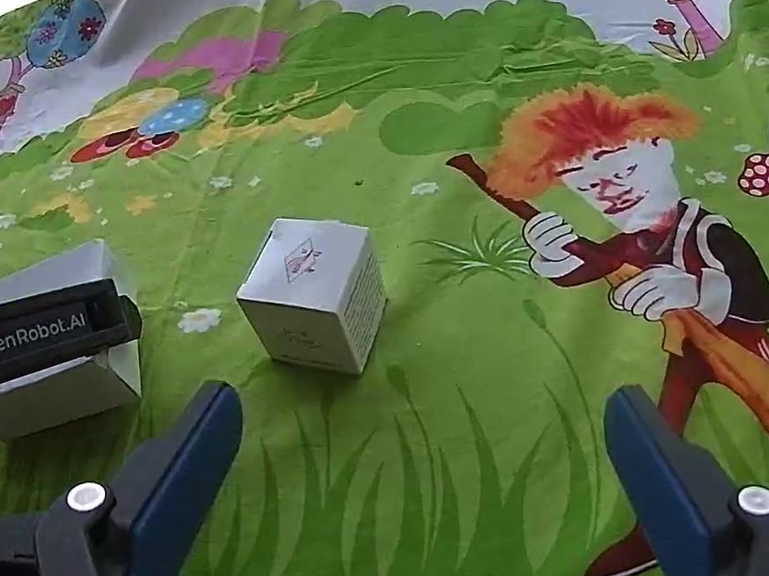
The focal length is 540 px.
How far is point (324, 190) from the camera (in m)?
0.277
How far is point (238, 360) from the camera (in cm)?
21.0
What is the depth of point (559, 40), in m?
0.339
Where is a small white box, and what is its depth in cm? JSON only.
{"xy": [310, 297], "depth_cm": 17.8}
